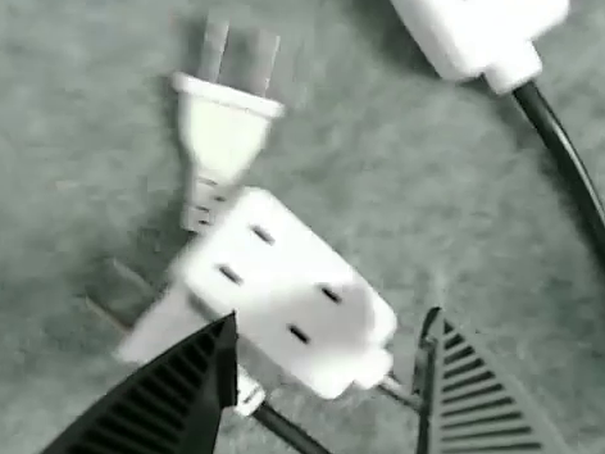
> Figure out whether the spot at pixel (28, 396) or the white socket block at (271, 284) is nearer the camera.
the white socket block at (271, 284)
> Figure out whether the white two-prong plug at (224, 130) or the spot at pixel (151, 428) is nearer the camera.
the spot at pixel (151, 428)
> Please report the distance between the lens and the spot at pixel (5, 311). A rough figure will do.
16 cm
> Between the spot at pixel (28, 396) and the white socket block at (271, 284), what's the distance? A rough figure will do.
8 cm
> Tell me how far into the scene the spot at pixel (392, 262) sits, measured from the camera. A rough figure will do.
15 cm
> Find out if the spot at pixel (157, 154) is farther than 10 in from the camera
nope
